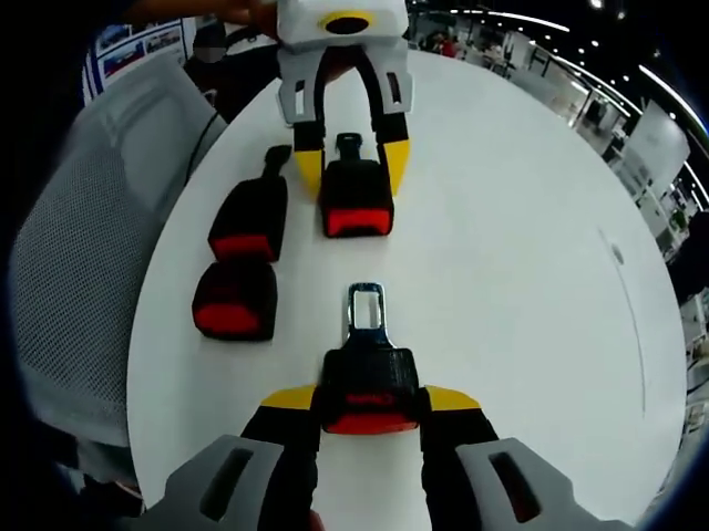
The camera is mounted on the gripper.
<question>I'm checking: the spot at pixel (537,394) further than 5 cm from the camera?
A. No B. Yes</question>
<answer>B.</answer>
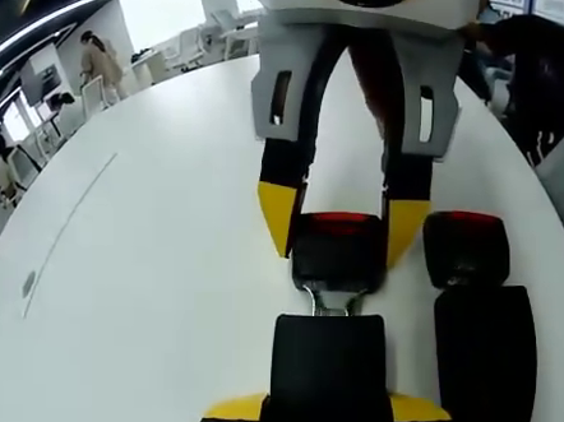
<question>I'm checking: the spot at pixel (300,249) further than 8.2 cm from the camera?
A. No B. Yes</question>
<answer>B.</answer>
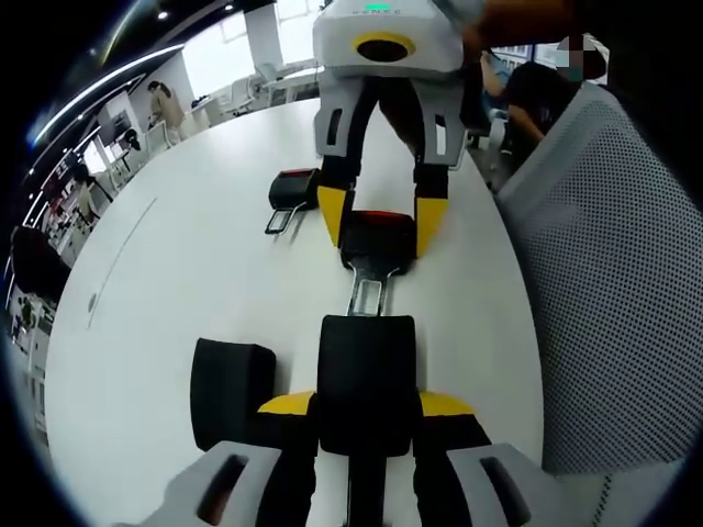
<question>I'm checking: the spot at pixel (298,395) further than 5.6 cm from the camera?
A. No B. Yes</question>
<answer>B.</answer>
